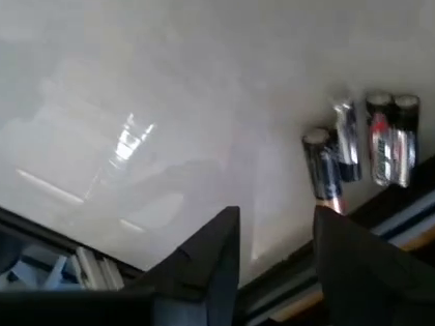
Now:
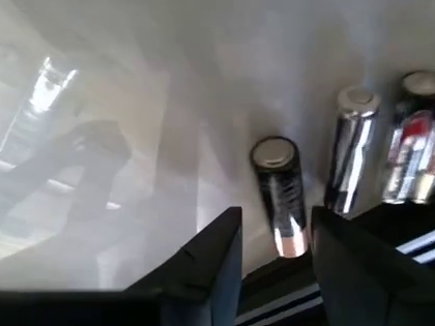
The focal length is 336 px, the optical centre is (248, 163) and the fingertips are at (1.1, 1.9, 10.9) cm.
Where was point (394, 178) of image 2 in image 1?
[376, 162]
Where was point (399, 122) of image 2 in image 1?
[369, 123]
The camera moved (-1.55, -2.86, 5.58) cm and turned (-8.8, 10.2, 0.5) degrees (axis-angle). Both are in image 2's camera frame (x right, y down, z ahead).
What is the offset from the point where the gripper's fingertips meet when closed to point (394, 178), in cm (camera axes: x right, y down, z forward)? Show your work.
In image 1: (376, 162)
Lens distortion: small
Corrected for the turn = (376, 162) rotated by (8.8, -10.2, -0.5) degrees = (312, 110)
Disparity in x = 312 - 394 = -82 px
Pixels from centre = 312 - 248 = 64 px
Depth = (focal length * move right - pixels from centre * move ahead) / disparity = (336 * (-1.55) - 64 * 5.58) / (-82) = (-520.8 - 357.12) / (-82) = -877.92 / (-82) = 10.7 cm
Right of the camera = (x - centre x) * depth / focal length = (394 - 248) * 10.7 / 336 = 4.6 cm
Down from the camera = (y - centre y) * depth / focal length = (178 - 163) * 10.7 / 336 = 0.5 cm
From the fingertips = (right, down, depth) - fingertips = (4.6, 0.5, 10.7) - (1.1, 1.9, 10.9) = (3.5, -1.4, -0.2) cm
Is that point where the fingertips would close? maybe
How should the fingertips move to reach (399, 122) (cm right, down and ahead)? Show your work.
In image 1: (369, 123)
Lens distortion: small
Corrected for the turn = (369, 123) rotated by (8.8, -10.2, -0.5) degrees = (307, 72)
Disparity in x = 307 - 399 = -92 px
Pixels from centre = 307 - 248 = 59 px
Depth = (focal length * move right - pixels from centre * move ahead) / disparity = (336 * (-1.55) - 59 * 5.58) / (-92) = (-520.8 - 329.22) / (-92) = -850.02 / (-92) = 9.2 cm
Right of the camera = (x - centre x) * depth / focal length = (399 - 248) * 9.2 / 336 = 4.1 cm
Down from the camera = (y - centre y) * depth / focal length = (122 - 163) * 9.2 / 336 = -1.1 cm
From the fingertips = (right, down, depth) - fingertips = (4.1, -1.1, 9.2) - (1.1, 1.9, 10.9) = (3.0, -3.0, -1.7) cm
Is that point where the fingertips would close? no
